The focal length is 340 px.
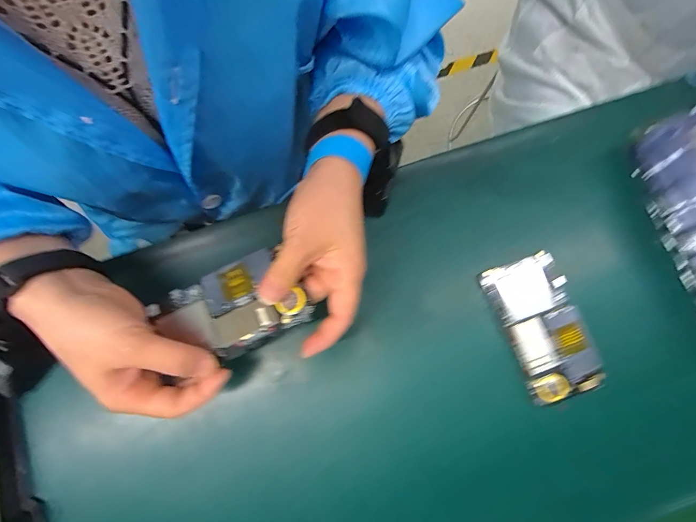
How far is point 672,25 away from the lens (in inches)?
16.89

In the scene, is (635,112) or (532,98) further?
(532,98)

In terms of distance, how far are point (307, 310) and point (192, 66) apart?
0.552ft

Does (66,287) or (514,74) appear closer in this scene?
(66,287)

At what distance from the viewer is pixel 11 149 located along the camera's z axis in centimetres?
20.1

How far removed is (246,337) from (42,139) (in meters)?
0.172

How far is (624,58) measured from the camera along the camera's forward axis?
19.09 inches

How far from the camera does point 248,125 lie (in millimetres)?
252

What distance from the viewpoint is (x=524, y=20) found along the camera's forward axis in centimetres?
56.6

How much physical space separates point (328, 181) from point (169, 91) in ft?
0.361

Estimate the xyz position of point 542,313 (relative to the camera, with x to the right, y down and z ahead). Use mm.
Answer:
(173, 47, 305)

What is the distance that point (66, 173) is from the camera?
0.224 m

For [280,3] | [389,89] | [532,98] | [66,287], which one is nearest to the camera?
[280,3]

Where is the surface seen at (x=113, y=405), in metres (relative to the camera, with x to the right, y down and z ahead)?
(-0.153, 0.094, 0.223)

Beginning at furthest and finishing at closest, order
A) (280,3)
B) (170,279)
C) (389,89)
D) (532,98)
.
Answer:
(532,98) > (170,279) > (389,89) > (280,3)

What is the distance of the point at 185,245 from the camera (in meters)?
0.332

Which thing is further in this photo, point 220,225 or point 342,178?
point 220,225

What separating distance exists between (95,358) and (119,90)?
0.533 feet

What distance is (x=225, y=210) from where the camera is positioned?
370mm

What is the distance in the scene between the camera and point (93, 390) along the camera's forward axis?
218 millimetres

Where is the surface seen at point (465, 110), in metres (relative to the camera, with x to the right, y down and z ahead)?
(0.382, -0.489, 1.107)

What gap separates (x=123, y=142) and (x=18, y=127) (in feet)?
0.161

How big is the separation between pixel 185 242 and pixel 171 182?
74 mm
